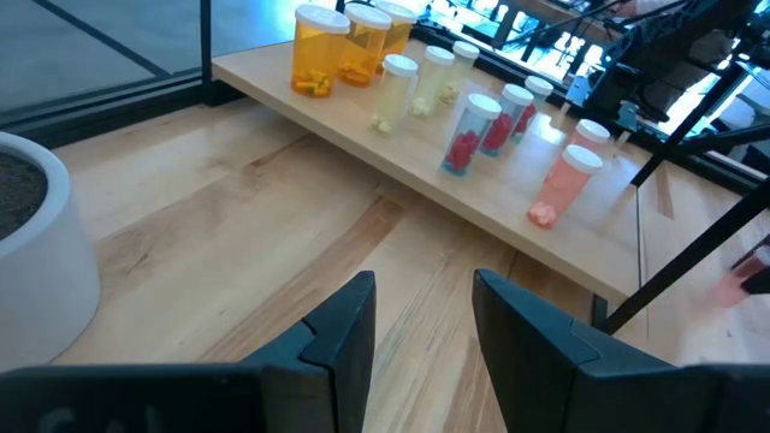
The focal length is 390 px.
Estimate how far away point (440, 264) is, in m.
0.29
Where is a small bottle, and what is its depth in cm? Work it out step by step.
Pixel: (483, 108)
Opposite edges: (450, 172), (488, 97)
Apparent size = √((488 - 450)² + (172 - 97)²) = 84 px
Actual size ≈ 6.3 cm
Depth = focal length × actual size / apparent size = 390 × 6.3 / 84 = 29.2 cm
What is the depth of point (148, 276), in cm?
21.8
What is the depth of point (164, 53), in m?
1.54
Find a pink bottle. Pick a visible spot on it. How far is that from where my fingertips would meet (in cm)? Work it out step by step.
Where the fingertips would meet: pixel (424, 287), depth ≈ 11.0 cm
Pink bottle: pixel (579, 162), depth ≈ 26.3 cm
Forward = object depth - fingertip depth = 26.3 - 11.0 = 15.3 cm
Right of the fingertips ≈ 11.9 cm
Down from the fingertips ≈ -5.7 cm
Distance = √(forward² + right² + down²) = √(15.3² + 11.9² + (-5.7)²) = 20.2 cm
